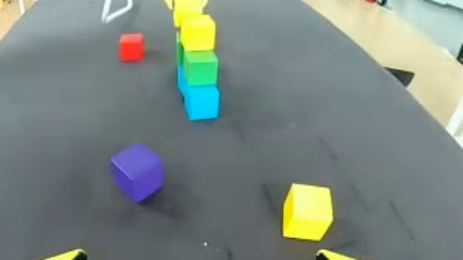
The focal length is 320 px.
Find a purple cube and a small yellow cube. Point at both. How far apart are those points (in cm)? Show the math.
Purple cube: pixel (135, 167), depth ≈ 22.9 cm
Small yellow cube: pixel (184, 3), depth ≈ 32.9 cm
Difference in the image plane ≈ 17.8 cm
Depth difference = 32.9 − 22.9 = 10.0 cm
Distance = √(difference in the image plane² + depth difference²) = √(17.8² + 10.0²) = 20.4 cm
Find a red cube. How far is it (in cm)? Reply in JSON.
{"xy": [132, 43], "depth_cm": 40.1}
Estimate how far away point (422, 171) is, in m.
0.281
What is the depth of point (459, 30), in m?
2.522
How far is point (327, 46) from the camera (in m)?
0.490
